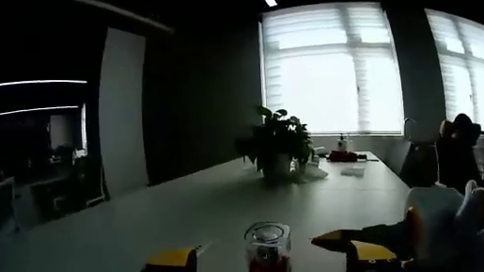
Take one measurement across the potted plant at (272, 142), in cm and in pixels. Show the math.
True size ≈ 31.5 cm
Endpoints: (251, 129), (304, 162)
Size in pixels = sqrt((304 - 251)^2 + (162 - 129)^2) = 62 px
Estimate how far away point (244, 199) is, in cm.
71.4
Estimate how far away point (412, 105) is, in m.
1.872
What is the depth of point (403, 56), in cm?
181.0
